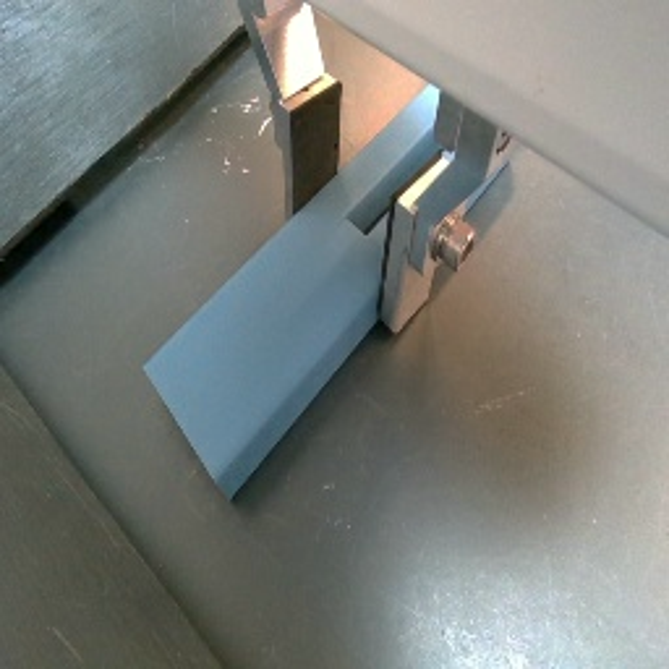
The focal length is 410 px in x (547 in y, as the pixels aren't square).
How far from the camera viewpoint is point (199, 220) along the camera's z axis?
170 millimetres

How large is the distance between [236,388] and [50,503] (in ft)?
0.173

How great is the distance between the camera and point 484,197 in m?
0.164

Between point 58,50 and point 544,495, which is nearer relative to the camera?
point 544,495

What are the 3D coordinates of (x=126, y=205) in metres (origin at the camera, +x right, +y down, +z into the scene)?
(-0.087, -0.043, 0.178)

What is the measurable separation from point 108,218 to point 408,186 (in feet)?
0.442

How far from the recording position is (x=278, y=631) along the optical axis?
10.5cm

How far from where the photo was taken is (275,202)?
0.172 m

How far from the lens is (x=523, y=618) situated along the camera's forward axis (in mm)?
102

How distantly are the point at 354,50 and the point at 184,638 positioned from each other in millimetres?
210

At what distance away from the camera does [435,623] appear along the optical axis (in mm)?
104

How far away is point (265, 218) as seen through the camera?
168 mm

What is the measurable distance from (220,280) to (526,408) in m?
0.111

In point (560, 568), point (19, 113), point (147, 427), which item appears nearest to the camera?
point (560, 568)

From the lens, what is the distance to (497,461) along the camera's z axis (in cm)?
11.9

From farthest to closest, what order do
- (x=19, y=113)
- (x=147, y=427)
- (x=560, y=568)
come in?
(x=19, y=113), (x=147, y=427), (x=560, y=568)

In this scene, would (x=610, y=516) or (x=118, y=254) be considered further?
(x=118, y=254)

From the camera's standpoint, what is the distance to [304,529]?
115mm

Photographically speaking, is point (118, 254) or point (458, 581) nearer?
point (458, 581)

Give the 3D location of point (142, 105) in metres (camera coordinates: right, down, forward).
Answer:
(-0.084, -0.080, 0.186)

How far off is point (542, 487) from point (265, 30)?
125 millimetres

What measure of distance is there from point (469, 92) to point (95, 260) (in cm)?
15.5

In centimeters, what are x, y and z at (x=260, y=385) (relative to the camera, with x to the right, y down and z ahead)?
(-1.9, 1.0, 11.7)
